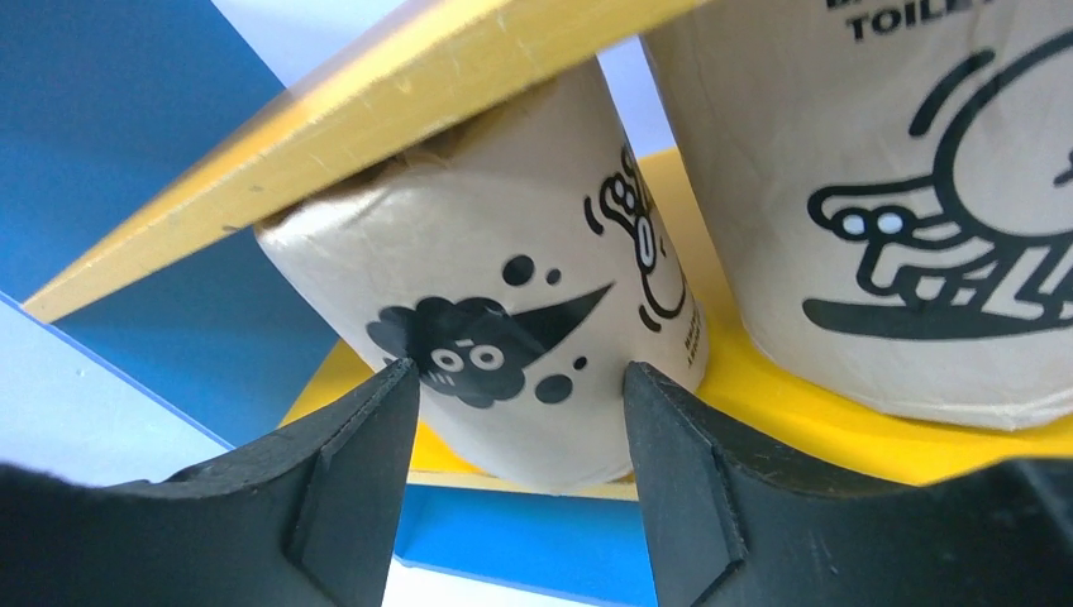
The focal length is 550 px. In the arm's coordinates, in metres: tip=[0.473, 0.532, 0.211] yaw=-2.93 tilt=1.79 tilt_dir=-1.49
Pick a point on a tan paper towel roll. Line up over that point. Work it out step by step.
Tan paper towel roll: at (482, 262)
Where the gripper would land: (521, 369)
Gap right in the picture ≈ 0.013 m (measured parallel to the ground, though from here the point appears left of the landing spot)
Gap up in the picture ≈ -0.006 m (measured parallel to the ground, though from here the point appears above the landing spot)
Picture right, in the arm's axes = (cos(yaw), sin(yaw)) = (cos(-2.93), sin(-2.93)) = (-0.978, -0.210)
Picture up, in the arm's axes = (-sin(yaw), cos(yaw)) = (0.210, -0.978)
Move = gap right · picture right + gap up · picture up = 0.013 · (-0.978, -0.210) + (-0.006) · (0.210, -0.978) = (-0.014, 0.003) m
Target = tip + move = (0.473, 0.532) + (-0.014, 0.003) = (0.459, 0.535) m
Distance to move = √((-0.014)² + 0.003²) = 0.014 m
Lined up before moving (within 0.02 m)? 0.014 < 0.02, so yes
